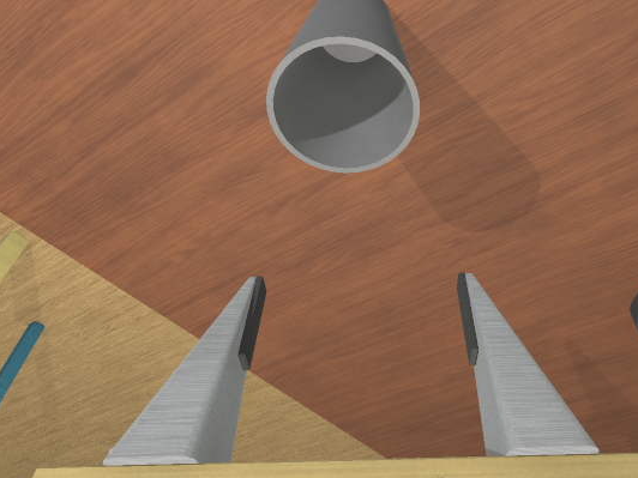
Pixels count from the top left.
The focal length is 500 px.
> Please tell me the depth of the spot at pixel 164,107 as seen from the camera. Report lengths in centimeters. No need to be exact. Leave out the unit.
35
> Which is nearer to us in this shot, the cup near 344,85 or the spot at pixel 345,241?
cup near 344,85
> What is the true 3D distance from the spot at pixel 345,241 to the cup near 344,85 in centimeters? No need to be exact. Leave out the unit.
16
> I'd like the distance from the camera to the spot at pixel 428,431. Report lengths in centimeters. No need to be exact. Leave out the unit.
67
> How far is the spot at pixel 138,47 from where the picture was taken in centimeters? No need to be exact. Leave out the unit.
32
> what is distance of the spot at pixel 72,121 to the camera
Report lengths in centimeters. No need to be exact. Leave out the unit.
37
